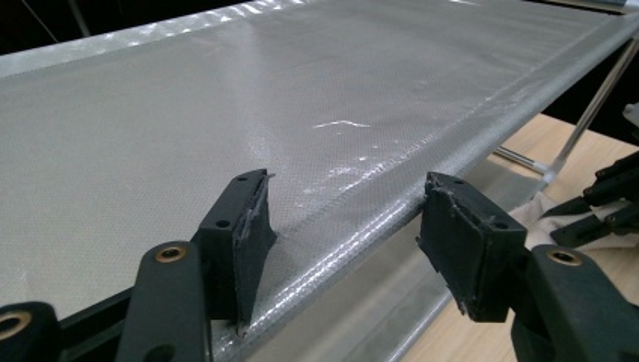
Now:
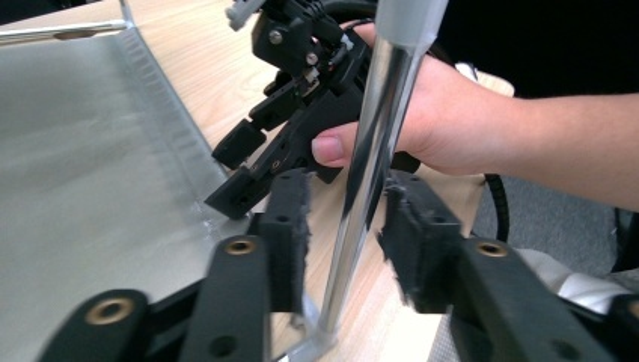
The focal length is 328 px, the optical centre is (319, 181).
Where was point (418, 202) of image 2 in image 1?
on the gripper
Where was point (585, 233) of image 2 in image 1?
out of view
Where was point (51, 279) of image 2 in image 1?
[333, 293]
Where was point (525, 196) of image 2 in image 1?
out of view
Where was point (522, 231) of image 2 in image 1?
out of view
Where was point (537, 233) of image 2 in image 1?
out of view
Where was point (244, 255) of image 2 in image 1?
on the gripper
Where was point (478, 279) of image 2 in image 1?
on the gripper
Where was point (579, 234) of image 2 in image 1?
out of view
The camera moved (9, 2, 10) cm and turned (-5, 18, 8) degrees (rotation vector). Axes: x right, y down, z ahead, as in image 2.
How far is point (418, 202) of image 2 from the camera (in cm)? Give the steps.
Same point in image 1: it moves with the camera, so can't triangulate
Depth ≈ 8.6 cm
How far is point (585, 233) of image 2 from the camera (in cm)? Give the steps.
Same point in image 1: out of view, so can't triangulate
Depth ≈ 107.5 cm
